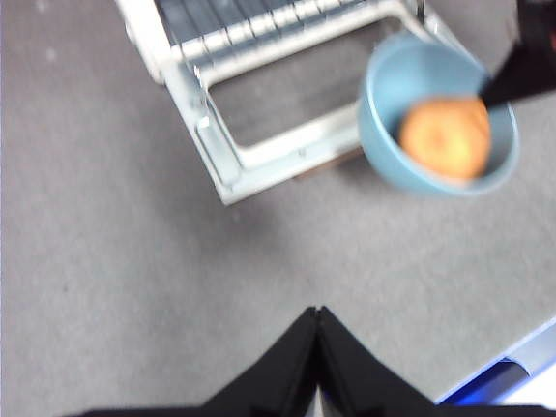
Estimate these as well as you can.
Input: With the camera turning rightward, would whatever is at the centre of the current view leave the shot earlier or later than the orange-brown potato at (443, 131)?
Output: earlier
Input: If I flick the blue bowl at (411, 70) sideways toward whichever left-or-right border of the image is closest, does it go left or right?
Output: right
